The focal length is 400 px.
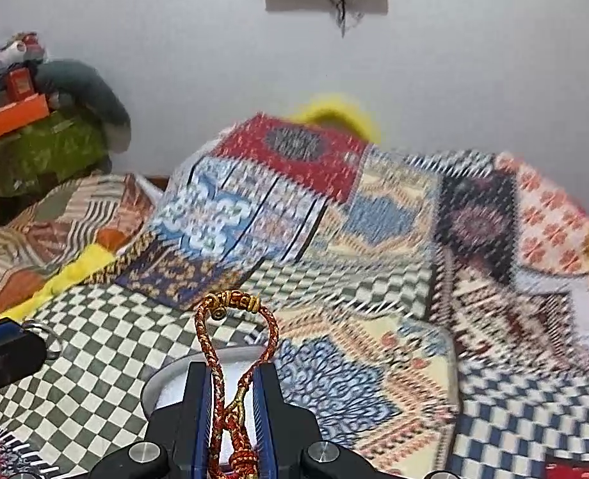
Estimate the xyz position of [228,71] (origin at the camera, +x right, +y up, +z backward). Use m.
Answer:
(-0.228, 0.647, -1.408)

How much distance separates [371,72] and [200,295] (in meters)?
1.153

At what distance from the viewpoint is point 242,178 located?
607 millimetres

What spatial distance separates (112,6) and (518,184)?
1603mm

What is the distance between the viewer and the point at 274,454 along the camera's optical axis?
76 millimetres

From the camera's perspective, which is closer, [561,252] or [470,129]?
[561,252]

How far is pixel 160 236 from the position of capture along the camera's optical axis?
0.488 meters

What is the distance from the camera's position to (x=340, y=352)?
1.043 feet

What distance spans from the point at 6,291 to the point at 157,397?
650 millimetres

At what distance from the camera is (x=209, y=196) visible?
0.573 m

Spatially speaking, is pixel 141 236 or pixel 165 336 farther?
pixel 141 236

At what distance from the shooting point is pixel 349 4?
3.827ft

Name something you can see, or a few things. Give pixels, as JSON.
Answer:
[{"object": "red-and-gold braided bracelet", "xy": [230, 360]}]

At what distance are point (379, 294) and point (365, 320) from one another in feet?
0.117

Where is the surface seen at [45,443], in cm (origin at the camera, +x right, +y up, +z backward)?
(-18.4, -15.3, -22.6)

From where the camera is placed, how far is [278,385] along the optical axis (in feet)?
0.337

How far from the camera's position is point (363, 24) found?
46.91 inches

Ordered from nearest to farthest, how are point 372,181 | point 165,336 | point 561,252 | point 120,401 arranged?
point 120,401, point 165,336, point 561,252, point 372,181
